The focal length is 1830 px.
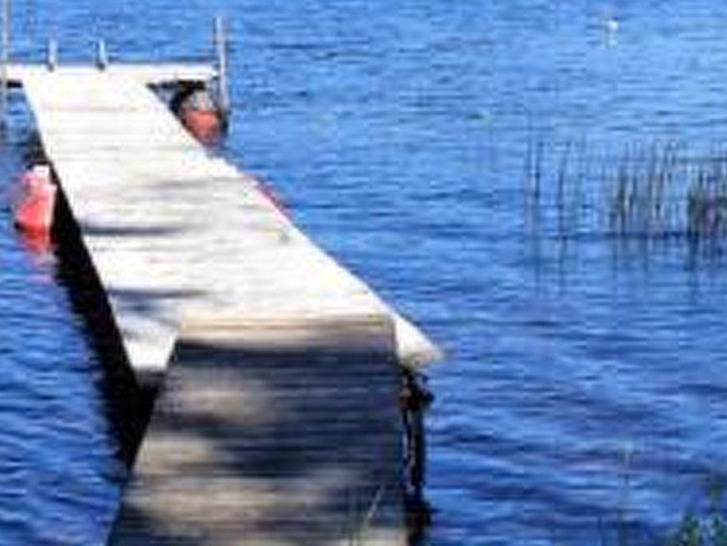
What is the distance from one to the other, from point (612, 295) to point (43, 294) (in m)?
7.26

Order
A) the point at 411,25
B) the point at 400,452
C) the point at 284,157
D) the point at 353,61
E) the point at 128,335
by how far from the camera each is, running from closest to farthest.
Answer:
the point at 400,452
the point at 128,335
the point at 284,157
the point at 353,61
the point at 411,25

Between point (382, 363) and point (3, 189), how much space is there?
66.8 ft

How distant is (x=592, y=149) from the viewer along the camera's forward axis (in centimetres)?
3720

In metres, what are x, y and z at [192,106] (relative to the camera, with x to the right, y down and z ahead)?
(-3.98, -3.88, 42.38)

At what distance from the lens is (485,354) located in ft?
66.7

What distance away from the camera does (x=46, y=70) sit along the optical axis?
43286mm

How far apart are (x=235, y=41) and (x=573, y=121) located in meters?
27.9

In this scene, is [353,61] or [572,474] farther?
[353,61]

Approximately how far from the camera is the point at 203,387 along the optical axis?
1396 cm

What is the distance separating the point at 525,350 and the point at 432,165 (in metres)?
15.3

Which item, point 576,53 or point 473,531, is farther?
point 576,53

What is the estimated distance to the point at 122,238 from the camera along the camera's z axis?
2052 centimetres

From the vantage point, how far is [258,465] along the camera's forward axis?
12.3 metres

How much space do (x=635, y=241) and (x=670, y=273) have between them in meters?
2.06

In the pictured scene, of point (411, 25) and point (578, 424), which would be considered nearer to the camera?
point (578, 424)

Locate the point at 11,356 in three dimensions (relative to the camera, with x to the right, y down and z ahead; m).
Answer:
(-3.86, 0.92, 20.02)

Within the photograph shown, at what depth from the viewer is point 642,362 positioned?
20.1 meters

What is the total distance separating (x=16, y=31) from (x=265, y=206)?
5324cm

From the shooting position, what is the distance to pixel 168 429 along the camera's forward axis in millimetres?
13003

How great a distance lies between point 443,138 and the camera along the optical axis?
130ft

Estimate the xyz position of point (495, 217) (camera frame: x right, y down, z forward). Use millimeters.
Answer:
(2107, -892, 29566)

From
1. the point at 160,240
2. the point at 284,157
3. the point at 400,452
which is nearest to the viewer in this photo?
the point at 400,452
